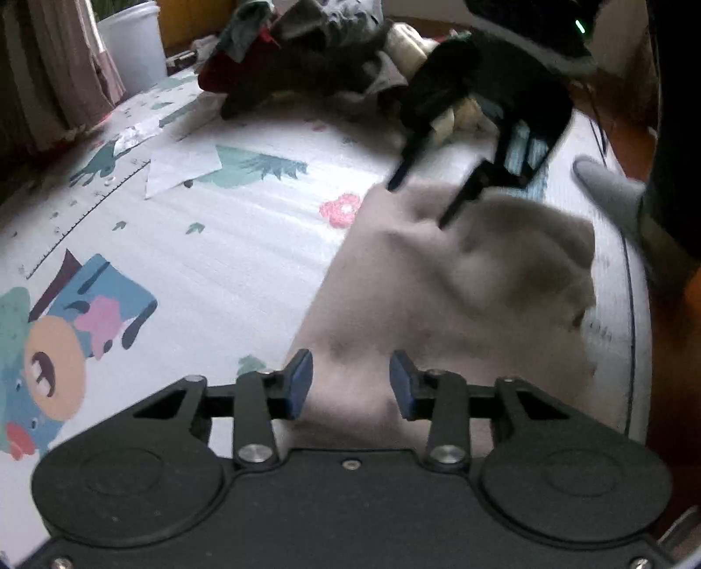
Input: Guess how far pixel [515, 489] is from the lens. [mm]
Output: about 45mm
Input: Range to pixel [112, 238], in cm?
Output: about 35.3cm
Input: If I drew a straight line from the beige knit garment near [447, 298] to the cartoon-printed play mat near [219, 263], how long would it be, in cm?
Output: about 22.4cm
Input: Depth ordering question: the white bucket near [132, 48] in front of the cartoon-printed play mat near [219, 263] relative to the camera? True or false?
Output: false
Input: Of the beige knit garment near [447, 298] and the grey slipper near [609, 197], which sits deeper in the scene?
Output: the grey slipper
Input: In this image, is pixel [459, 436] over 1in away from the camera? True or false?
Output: true
